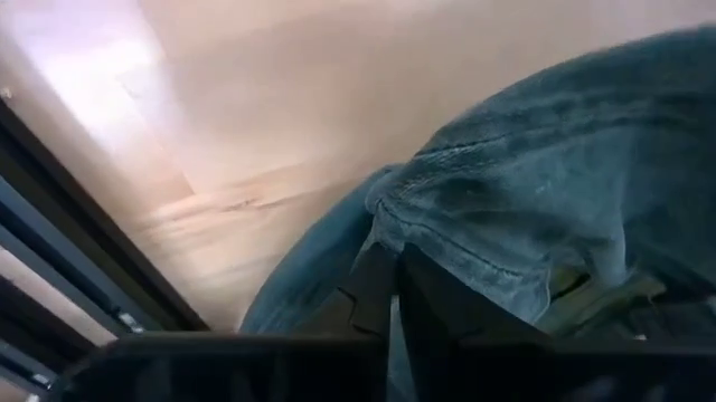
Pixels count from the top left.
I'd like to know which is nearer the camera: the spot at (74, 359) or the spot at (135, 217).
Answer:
spot at (135, 217)
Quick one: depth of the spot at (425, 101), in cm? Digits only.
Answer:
12.3
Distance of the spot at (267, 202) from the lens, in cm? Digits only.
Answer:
13.8
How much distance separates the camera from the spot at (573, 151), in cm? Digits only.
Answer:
13.1
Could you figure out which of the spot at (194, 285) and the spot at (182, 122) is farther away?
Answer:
spot at (194, 285)
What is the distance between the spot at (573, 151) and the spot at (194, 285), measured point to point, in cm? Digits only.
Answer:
16.3
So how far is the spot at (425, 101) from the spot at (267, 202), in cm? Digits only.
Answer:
6.9
